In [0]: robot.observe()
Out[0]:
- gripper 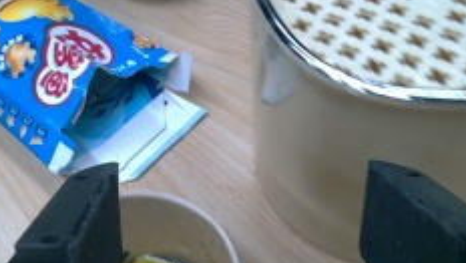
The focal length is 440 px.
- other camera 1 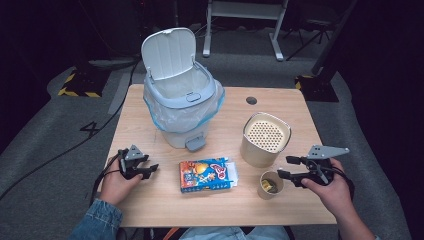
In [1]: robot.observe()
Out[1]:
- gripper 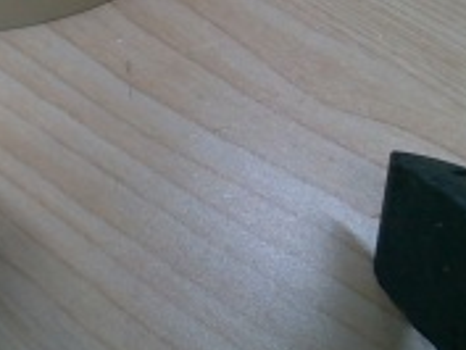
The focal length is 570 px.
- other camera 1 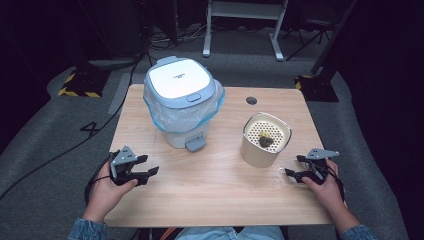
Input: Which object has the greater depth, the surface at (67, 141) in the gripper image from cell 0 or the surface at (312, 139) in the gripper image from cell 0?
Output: surface at (67, 141) in the gripper image from cell 0
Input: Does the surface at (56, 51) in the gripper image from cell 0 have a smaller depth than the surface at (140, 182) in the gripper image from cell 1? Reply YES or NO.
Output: NO
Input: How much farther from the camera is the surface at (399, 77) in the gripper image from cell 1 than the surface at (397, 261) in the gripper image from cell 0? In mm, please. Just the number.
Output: 42
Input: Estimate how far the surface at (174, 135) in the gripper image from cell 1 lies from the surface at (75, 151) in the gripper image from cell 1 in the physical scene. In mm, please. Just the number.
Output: 20
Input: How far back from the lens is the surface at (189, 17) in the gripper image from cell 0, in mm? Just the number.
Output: 347
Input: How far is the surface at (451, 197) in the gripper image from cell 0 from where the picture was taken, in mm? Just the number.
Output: 85
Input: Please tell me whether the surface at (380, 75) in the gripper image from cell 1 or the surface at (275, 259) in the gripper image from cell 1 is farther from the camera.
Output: surface at (380, 75) in the gripper image from cell 1
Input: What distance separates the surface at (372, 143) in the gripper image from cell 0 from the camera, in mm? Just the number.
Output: 133
